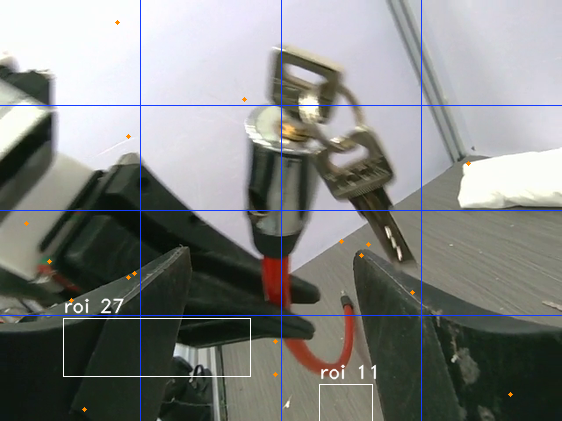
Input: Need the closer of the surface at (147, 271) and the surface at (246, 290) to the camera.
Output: The surface at (147, 271)
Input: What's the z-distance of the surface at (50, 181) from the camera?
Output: ~15.5 centimetres
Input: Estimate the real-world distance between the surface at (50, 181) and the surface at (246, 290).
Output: ~10.8 centimetres
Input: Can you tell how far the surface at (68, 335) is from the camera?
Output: ~6.3 centimetres
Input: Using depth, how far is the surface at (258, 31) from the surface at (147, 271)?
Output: ~71.1 centimetres
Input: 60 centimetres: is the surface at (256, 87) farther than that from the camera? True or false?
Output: True
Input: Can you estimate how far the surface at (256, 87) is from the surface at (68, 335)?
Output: ~73.0 centimetres
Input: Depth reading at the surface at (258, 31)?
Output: ~70.2 centimetres
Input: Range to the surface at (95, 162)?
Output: ~70.8 centimetres
